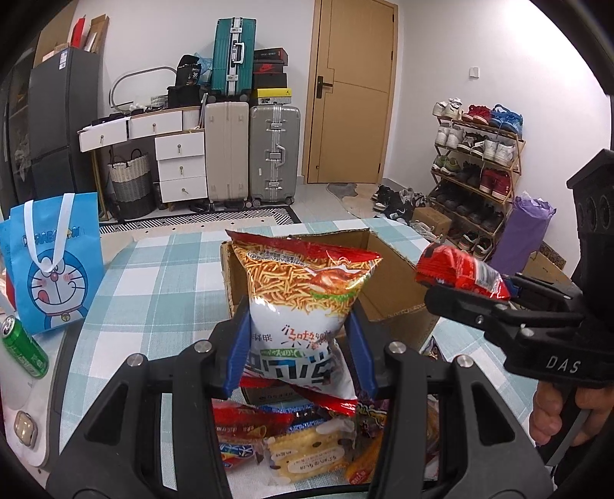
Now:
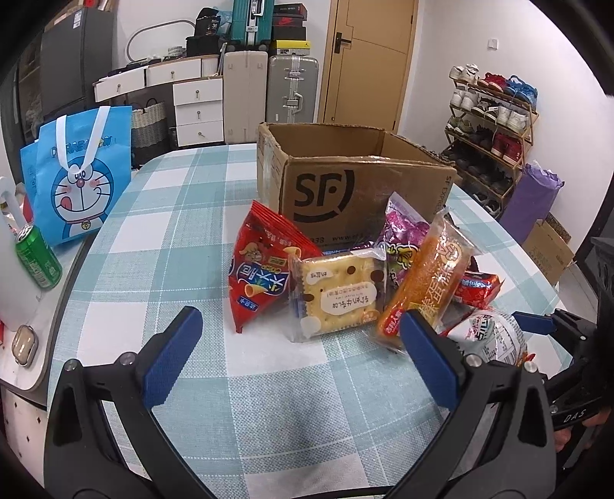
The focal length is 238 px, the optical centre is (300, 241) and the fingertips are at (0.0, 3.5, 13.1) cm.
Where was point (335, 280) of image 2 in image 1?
[301, 452]
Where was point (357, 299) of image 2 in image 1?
[324, 459]
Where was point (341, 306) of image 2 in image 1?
[309, 466]
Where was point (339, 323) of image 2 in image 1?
[309, 475]
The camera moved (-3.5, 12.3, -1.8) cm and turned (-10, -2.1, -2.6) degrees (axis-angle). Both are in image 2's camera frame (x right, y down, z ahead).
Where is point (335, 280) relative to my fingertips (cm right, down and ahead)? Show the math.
Same point in image 1: (301, 452)
Lens distortion: too large to triangulate
Depth ≈ 18.0 cm
Right of the camera = (x - centre x) · depth / focal length = (335 - 300) · 18.0 / 238 = 2.6 cm
Down from the camera = (y - centre y) · depth / focal length = (280 - 241) · 18.0 / 238 = 2.9 cm
From the fingertips = (right, down, depth) - fingertips = (2.6, 2.9, 18.0) - (0.0, 3.5, 13.1) = (2.6, -0.6, 4.9) cm
Between the fingers? no
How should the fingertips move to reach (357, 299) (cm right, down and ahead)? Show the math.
Same point in image 1: (324, 459)
Lens distortion: too large to triangulate
Depth ≈ 18.4 cm
Right of the camera ≈ 4.6 cm
Down from the camera ≈ 4.7 cm
From the fingertips = (right, down, depth) - fingertips = (4.6, 4.7, 18.4) - (0.0, 3.5, 13.1) = (4.6, 1.2, 5.3) cm
Between the fingers? no
